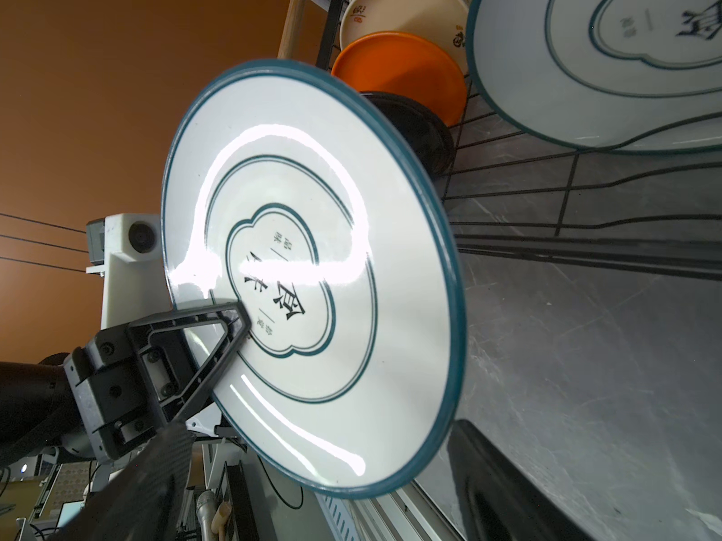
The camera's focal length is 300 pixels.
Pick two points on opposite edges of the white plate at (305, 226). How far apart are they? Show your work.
Actual size ≈ 16.0 cm
Edge pixels: (228, 72), (405, 482)
Size in pixels = √((405 - 228)² + (482 - 72)²) = 447 px
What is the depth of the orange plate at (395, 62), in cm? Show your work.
Actual size ≈ 12.8 cm
Edge pixels: (346, 47), (466, 94)
Size in pixels = √((466 - 346)² + (94 - 47)²) = 129 px
Distance = focal length × actual size / size in pixels = 300 × 12.8 / 129 = 29.8 cm
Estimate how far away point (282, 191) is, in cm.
13.1
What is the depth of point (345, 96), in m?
0.091
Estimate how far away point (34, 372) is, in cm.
21.1
